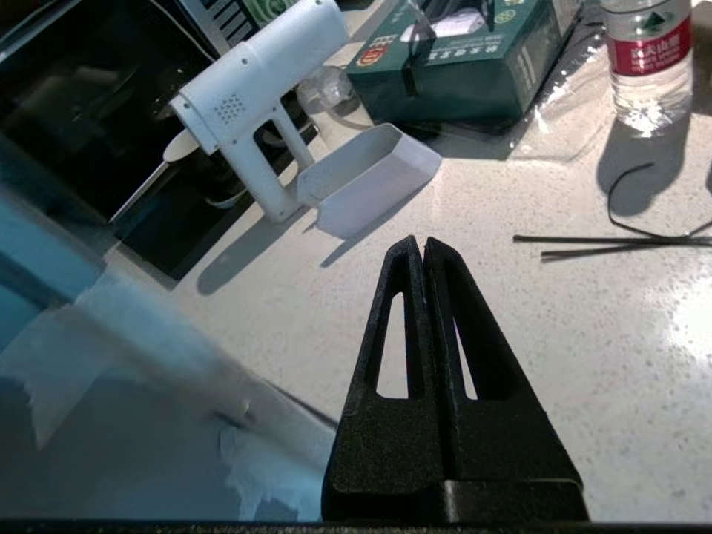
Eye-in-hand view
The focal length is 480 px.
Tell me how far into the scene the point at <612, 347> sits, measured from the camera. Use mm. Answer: I'd say 327 millimeters.
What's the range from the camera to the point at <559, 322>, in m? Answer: Around 0.358 meters.
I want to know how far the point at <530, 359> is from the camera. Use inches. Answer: Close to 13.7 inches.
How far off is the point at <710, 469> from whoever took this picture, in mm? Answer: Somewhere near 259 millimeters.
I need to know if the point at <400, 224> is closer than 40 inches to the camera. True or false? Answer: True
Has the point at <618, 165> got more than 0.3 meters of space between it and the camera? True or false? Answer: True
